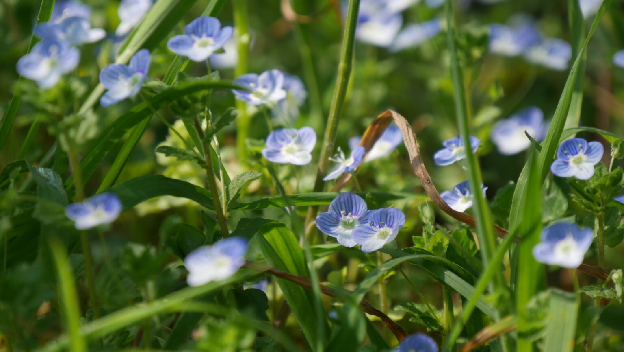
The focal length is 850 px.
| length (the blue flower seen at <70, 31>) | 1.3cm. |
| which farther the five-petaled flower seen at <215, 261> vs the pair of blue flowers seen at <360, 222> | The pair of blue flowers. |
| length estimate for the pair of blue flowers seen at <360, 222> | 1.7cm. |
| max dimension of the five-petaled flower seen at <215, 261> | 1.2cm. |
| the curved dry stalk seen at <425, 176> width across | 0.3cm. |
